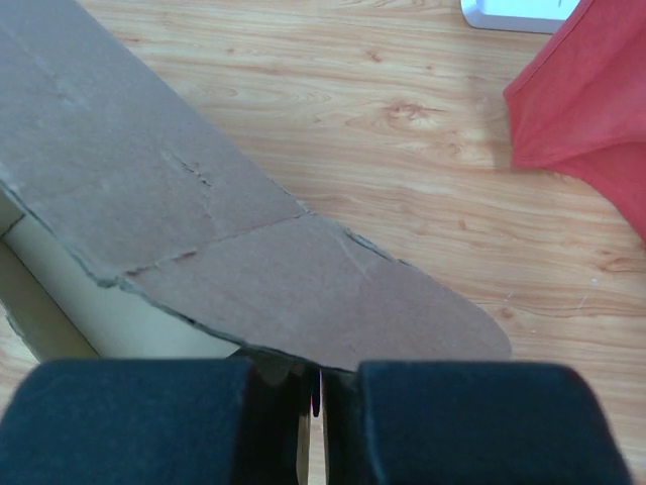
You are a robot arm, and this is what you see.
Is it the case that point (30, 451) lies farther from the camera than point (309, 141)? Nope
Which object has the greater depth, point (625, 398) or point (607, 24)? Answer in a sentence. Point (625, 398) lies farther out.
So how far away from us is point (573, 133) in this picture? Tell me briefly. About 28.3 centimetres.
Is point (645, 263) or point (629, 110) the nearer one? Answer in a sentence. Point (629, 110) is the nearer one.
How far is point (629, 110) located from point (30, 451)? Tell me briefly. Close to 32.8 centimetres.
Find the distance between point (607, 24) and point (645, 263). Tell me briefly. Somewhere around 21.8 centimetres.
